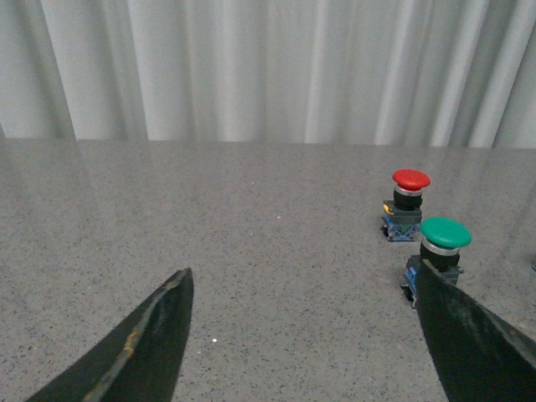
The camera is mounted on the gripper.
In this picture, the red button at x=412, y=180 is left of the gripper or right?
Right.
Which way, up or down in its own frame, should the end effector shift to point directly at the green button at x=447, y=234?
Down.
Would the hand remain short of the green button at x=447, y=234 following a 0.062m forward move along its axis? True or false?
True.
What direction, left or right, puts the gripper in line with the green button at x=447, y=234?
Right.
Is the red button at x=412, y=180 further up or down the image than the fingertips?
Up.
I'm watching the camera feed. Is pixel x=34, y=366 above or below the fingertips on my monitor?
Below.
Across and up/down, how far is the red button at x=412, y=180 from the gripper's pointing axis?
14.2cm to the right, then 8.1cm down.
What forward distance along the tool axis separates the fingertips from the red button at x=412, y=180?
23.6cm.
